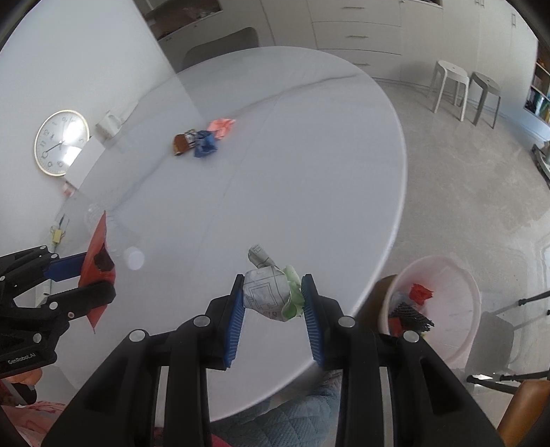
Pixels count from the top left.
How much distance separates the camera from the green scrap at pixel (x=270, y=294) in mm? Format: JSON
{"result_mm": 92}
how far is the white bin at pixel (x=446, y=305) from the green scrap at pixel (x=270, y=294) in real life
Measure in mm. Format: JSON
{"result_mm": 574}
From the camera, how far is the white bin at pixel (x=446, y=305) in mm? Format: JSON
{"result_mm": 402}
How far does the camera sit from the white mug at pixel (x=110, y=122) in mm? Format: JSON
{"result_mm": 589}
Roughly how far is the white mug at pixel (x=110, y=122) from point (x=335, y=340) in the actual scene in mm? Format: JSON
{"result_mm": 941}
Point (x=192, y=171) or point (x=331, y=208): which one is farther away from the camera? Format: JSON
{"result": "point (x=192, y=171)"}
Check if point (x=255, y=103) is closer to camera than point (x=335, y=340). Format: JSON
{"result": false}
